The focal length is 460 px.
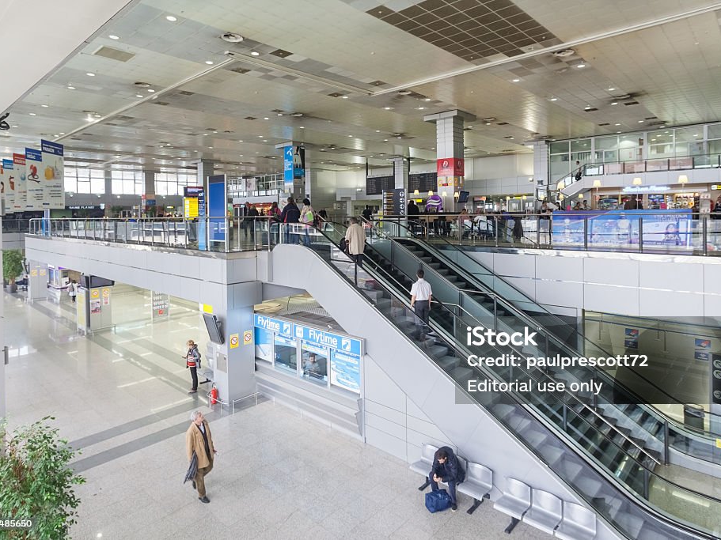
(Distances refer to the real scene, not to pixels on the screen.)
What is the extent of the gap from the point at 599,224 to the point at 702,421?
171 inches

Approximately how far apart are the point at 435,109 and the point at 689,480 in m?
13.3

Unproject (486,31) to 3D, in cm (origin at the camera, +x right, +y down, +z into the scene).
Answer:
(265, -503, 961)

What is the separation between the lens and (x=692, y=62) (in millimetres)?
11589

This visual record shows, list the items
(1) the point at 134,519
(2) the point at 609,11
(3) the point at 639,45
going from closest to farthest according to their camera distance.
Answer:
(1) the point at 134,519 < (2) the point at 609,11 < (3) the point at 639,45

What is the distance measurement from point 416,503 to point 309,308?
6356 mm

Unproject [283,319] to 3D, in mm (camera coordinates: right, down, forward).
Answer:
(-1918, 1232, 11643)

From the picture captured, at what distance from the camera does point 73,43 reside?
297cm

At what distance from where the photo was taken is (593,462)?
6.47m

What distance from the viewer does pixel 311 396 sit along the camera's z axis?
1081 cm

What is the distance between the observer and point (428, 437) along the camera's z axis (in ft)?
27.0

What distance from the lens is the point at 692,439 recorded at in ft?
26.5

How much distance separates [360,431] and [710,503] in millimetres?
5838

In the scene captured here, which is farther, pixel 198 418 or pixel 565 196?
pixel 565 196

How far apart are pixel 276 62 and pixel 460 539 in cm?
1109

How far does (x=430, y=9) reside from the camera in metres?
8.58

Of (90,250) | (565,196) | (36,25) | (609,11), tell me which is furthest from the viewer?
(565,196)

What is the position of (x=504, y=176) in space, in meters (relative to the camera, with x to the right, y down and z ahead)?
(9.76, -6.32, 30.86)

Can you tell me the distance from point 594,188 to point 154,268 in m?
20.5

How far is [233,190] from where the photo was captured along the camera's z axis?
153ft

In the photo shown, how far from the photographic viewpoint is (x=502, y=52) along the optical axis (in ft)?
35.7

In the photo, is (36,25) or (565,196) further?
(565,196)

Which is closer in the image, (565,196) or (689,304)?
(689,304)
